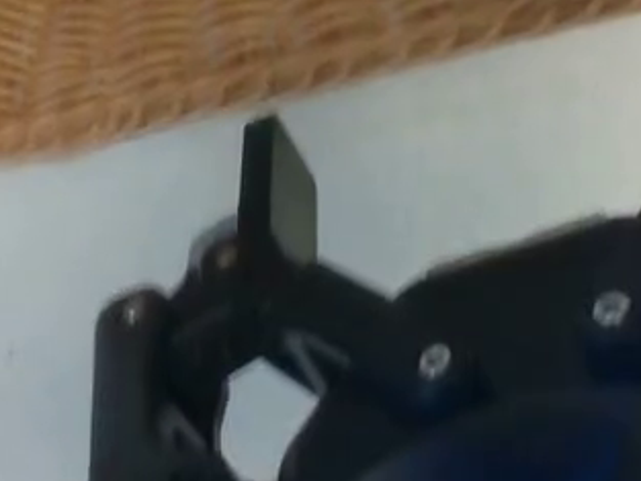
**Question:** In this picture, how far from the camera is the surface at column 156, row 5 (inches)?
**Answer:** about 13.5 in

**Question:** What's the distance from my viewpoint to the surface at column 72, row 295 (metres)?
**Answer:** about 0.455 m

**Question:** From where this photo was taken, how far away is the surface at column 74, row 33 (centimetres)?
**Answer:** about 34.6 cm

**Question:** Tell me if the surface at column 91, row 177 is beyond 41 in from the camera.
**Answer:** no

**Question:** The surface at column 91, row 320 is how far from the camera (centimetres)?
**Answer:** about 46.2 cm

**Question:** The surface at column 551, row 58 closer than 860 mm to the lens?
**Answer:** yes

